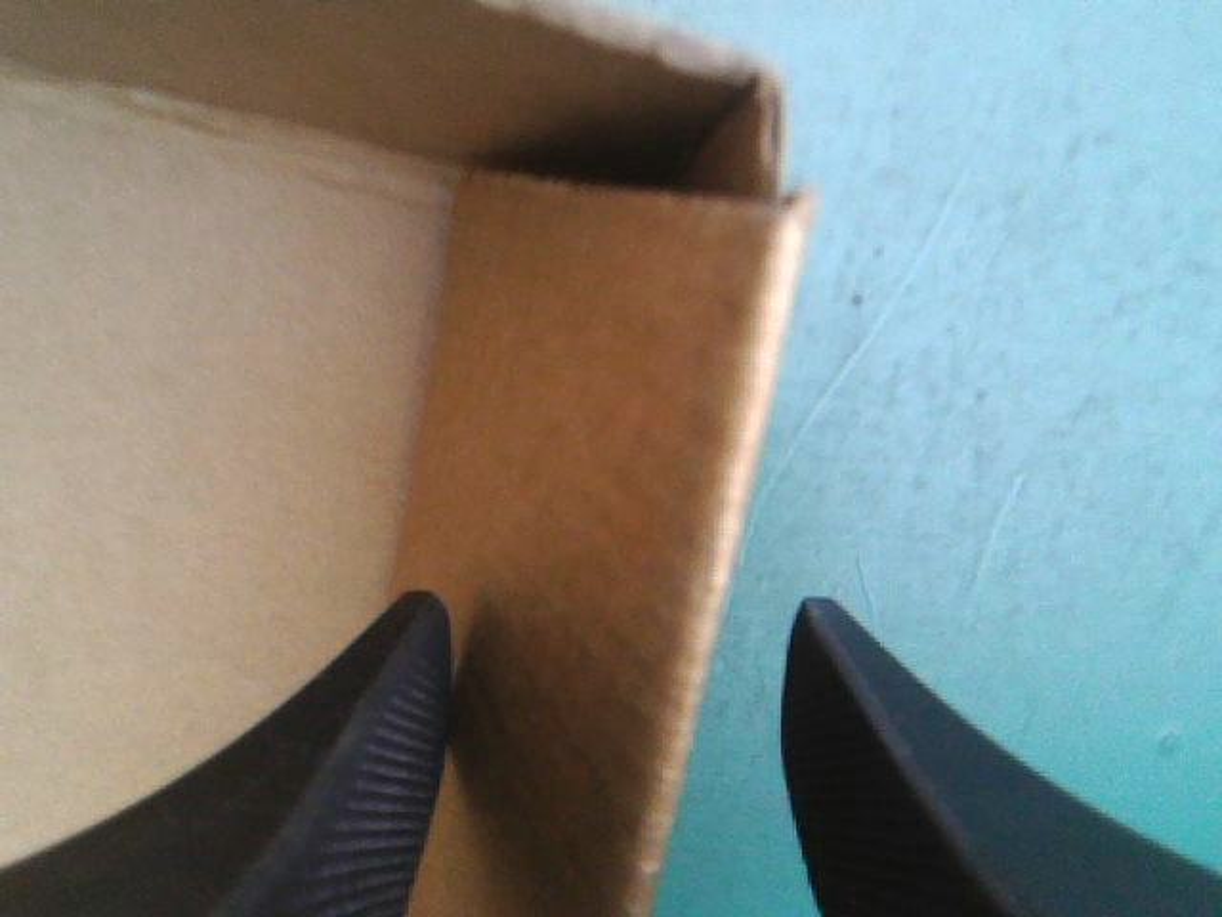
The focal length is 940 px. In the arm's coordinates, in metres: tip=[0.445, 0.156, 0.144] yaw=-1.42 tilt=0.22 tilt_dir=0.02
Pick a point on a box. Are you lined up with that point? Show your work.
Box: pixel (392, 297)
Where the gripper would land: (619, 662)
Error right in the picture: about -0.040 m
Error up in the picture: about 0.044 m
Picture right, in the arm's axes = (cos(yaw), sin(yaw)) = (cos(-1.42), sin(-1.42)) = (0.150, -0.989)
Picture up, in the arm's axes = (-sin(yaw), cos(yaw)) = (0.989, 0.150)
Move = error right * picture right + error up * picture up = -0.040 * (0.150, -0.989) + 0.044 * (0.989, 0.150) = (0.038, 0.046) m
New position = tip + move = (0.445, 0.156) + (0.038, 0.046) = (0.483, 0.202) m
Length of the move = sqrt(0.038^2 + 0.046^2) = 0.060 m
Lined up (within 0.02 m)? 0.060 >= 0.02, so no
